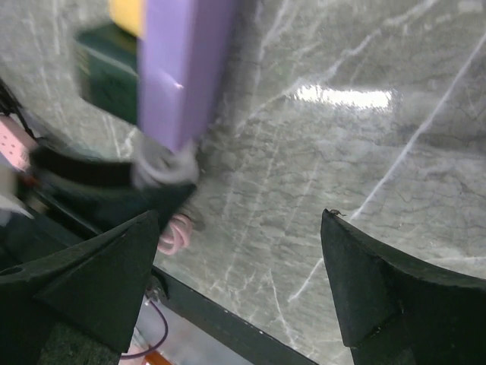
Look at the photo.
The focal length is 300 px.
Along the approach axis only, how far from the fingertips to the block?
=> 7.5 centimeters
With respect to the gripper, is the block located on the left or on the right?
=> left
